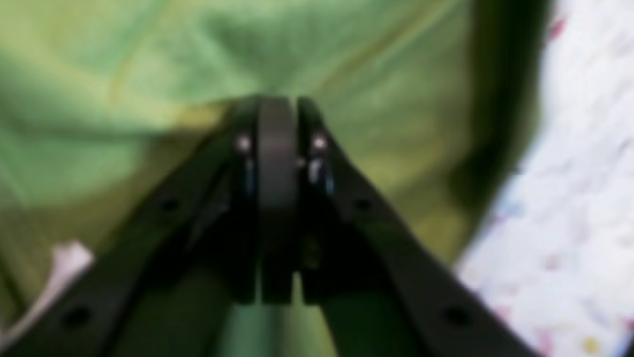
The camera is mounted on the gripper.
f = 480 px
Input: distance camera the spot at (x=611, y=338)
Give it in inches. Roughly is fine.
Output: 11 inches
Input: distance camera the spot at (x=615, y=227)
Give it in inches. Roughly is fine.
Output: 12 inches
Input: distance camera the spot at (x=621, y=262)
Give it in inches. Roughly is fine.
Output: 12 inches
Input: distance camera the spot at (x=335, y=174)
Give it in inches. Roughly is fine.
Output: 4 inches
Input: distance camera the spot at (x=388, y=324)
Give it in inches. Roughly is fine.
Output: 3 inches
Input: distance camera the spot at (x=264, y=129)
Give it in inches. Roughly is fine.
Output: 4 inches
